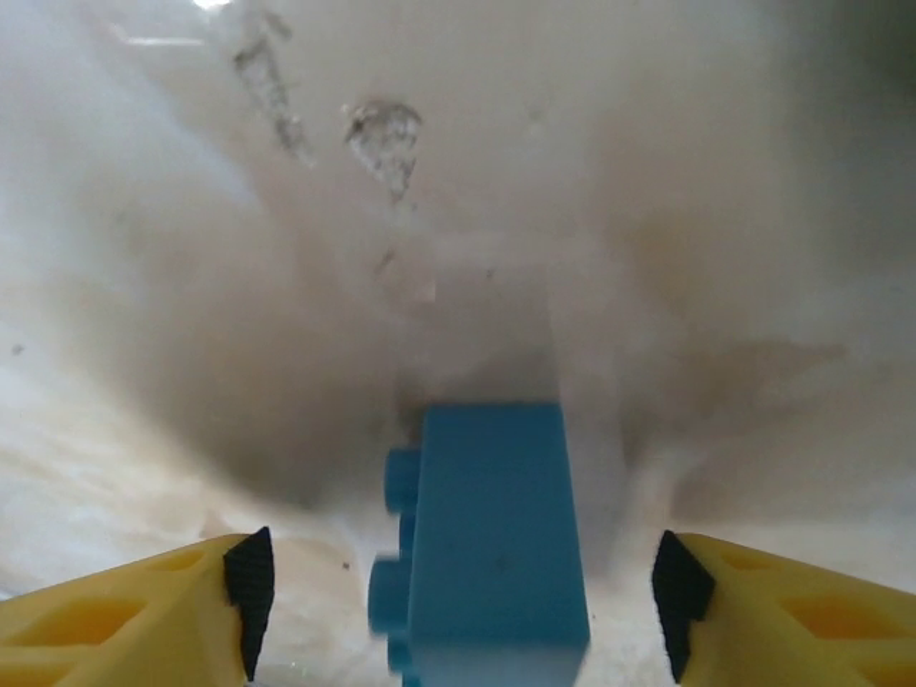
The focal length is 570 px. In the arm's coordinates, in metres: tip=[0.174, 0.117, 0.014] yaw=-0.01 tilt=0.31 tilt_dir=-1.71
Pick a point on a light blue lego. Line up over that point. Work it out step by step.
Light blue lego: at (493, 538)
Going straight down, the gripper lands at: (463, 511)
Offset right in the picture ~ 0.004 m
Offset up in the picture ~ 0.029 m, after correcting for the viewing angle (in raw pixels, the point is below the landing spot)
Picture right, in the arm's axes = (cos(yaw), sin(yaw)) = (cos(-0.01), sin(-0.01)) = (1.000, -0.010)
Picture up, in the arm's axes = (-sin(yaw), cos(yaw)) = (0.010, 1.000)
Move = offset right * picture right + offset up * picture up = 0.004 * (1.000, -0.010) + 0.029 * (0.010, 1.000) = (0.004, 0.029) m
Goal = tip + move = (0.174, 0.117) + (0.004, 0.029) = (0.178, 0.146) m
Length of the move = sqrt(0.004**2 + 0.029**2) = 0.029 m
Already lined up (within 0.02 m)? 0.029 >= 0.02, so no
